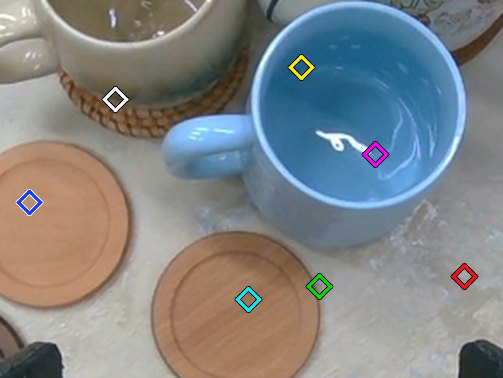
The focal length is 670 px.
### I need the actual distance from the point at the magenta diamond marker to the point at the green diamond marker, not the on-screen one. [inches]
3.1

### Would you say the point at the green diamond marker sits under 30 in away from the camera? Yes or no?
Yes.

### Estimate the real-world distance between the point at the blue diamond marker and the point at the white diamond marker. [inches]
3.3

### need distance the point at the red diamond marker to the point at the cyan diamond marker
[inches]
4.8

